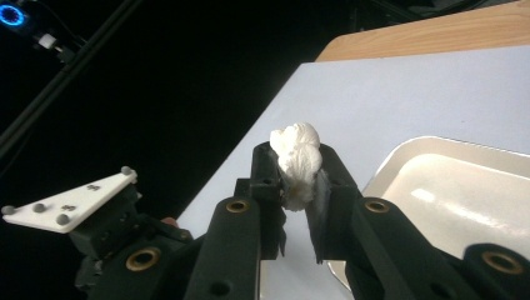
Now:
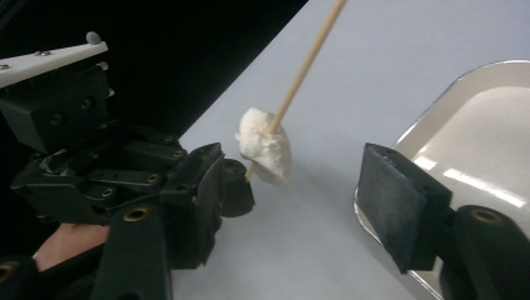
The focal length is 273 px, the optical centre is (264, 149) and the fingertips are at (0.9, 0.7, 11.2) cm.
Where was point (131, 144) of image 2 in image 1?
[157, 238]
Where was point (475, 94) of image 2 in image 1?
[406, 161]
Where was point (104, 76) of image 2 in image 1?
[134, 189]
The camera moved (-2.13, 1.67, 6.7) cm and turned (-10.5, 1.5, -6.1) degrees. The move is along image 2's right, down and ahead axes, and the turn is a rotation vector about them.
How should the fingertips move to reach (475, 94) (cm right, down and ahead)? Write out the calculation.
Match in image 1: (406, 161)
Lens distortion: small
Without the rotation = (406, 161) rotated by (10.5, -1.5, 6.1) degrees = (398, 126)
Disparity in x = 398 - 475 = -77 px
Pixels from centre = 398 - 264 = 134 px
Depth = (focal length * move right - pixels from centre * move ahead) / disparity = (273 * (-2.13) - 134 * 6.7) / (-77) = (-581.49 - 897.8) / (-77) = -1479.29 / (-77) = 19.2 cm
Right of the camera ~ 15.0 cm
Down from the camera ~ -3.9 cm
Offset = (right, down, depth) - fingertips = (15.0, -3.9, 19.2) - (0.9, 0.7, 11.2) = (14.1, -4.6, 8.0) cm
Would the fingertips close on that exact spot? no
